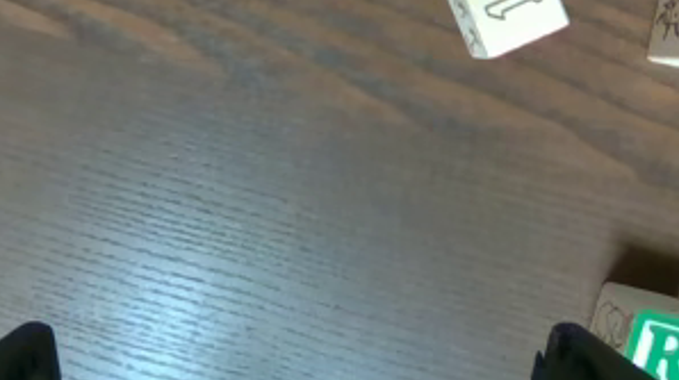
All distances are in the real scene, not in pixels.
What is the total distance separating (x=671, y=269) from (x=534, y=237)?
0.054m

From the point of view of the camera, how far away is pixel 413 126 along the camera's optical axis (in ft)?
0.923

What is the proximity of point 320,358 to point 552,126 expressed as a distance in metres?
0.126

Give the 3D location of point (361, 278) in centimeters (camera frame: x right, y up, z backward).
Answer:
(0.8, -3.3, -29.2)

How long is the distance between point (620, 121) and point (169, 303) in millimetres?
186

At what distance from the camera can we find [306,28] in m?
0.272

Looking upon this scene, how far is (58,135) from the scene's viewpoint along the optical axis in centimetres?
27.6

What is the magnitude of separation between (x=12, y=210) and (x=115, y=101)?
5.9cm

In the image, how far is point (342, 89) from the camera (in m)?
0.277

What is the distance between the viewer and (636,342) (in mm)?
270

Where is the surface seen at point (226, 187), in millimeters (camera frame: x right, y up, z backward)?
(-44, 1, -283)

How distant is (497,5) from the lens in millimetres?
244

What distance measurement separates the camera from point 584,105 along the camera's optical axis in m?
0.282

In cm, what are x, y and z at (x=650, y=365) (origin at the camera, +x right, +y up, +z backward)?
(10.7, -6.0, -27.1)

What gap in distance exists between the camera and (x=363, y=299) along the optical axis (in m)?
0.294

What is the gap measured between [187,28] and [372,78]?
72 mm

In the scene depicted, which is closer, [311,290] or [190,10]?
[190,10]

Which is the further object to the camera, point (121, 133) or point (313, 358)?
point (313, 358)

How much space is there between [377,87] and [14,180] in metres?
0.144

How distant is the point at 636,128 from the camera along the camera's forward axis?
0.285m
